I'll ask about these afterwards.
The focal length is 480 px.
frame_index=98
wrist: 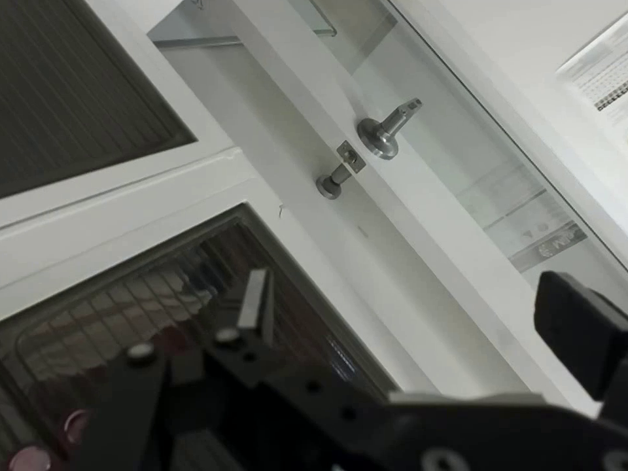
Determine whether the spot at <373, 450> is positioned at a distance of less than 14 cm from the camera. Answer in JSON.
{"value": true}
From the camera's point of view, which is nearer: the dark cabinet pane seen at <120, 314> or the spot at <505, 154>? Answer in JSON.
{"value": "dark cabinet pane seen at <120, 314>"}
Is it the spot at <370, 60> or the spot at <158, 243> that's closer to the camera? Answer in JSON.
{"value": "spot at <158, 243>"}
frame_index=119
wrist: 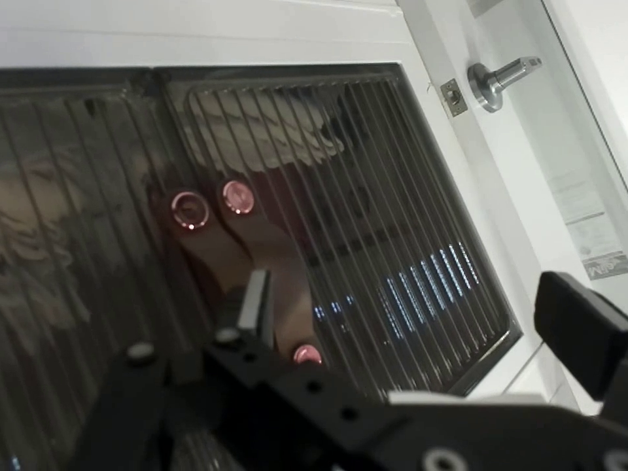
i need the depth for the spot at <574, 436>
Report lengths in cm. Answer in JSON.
{"value_cm": 8.6}
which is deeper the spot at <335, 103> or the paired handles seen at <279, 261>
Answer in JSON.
{"value": "spot at <335, 103>"}
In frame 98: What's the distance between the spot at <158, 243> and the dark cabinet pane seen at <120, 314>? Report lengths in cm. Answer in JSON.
{"value_cm": 5.7}
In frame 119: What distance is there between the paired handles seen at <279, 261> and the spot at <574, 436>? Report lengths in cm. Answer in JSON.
{"value_cm": 13.1}
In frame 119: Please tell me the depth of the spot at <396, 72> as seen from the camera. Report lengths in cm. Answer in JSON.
{"value_cm": 34.4}
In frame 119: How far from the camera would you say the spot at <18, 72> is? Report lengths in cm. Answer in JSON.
{"value_cm": 18.1}
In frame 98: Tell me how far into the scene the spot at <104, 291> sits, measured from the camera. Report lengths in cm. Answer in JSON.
{"value_cm": 28.3}
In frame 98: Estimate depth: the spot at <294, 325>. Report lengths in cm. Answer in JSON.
{"value_cm": 34.3}
